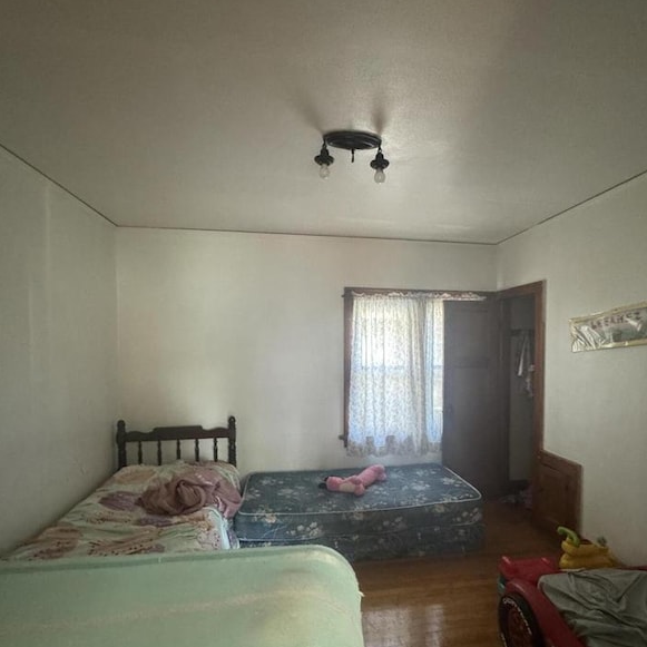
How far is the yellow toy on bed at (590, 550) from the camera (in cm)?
214.6
